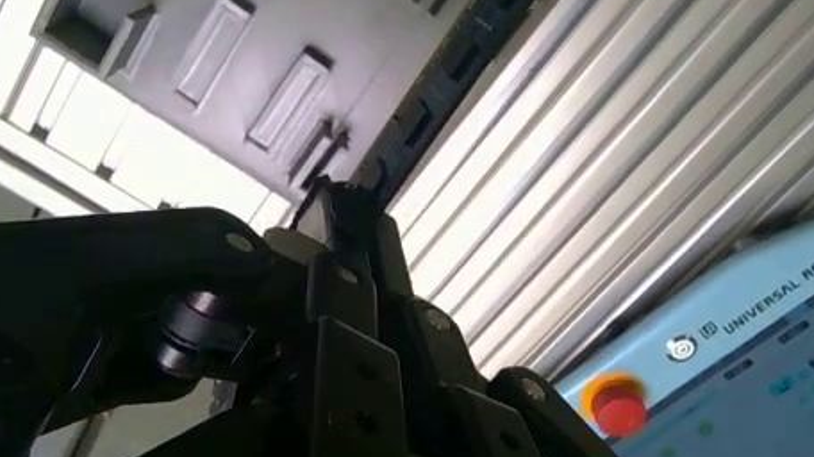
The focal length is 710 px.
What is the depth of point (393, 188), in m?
0.16
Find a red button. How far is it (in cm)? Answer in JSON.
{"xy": [620, 407], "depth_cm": 39.8}
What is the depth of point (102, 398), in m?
0.10
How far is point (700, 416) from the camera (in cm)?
42.5
